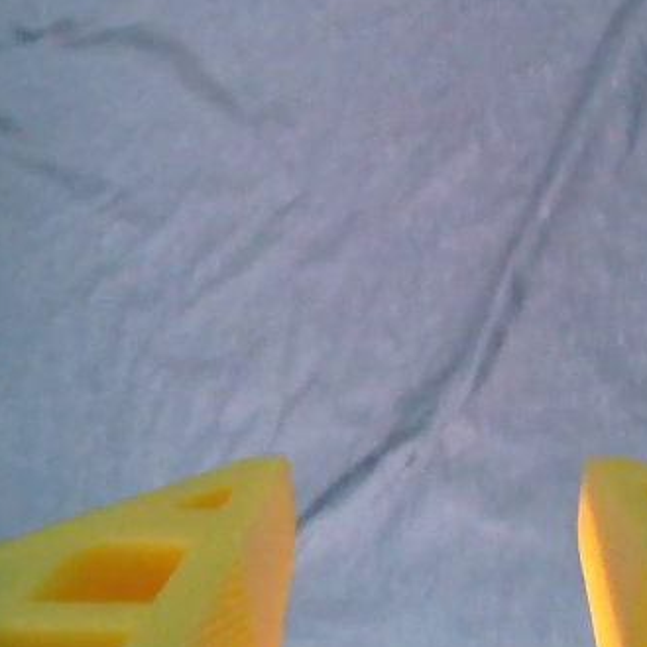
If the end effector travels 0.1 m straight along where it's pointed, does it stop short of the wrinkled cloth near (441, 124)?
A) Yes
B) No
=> A
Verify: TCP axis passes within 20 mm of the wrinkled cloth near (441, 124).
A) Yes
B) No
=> B
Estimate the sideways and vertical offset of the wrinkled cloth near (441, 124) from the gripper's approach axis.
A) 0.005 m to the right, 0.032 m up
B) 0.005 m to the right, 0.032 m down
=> B
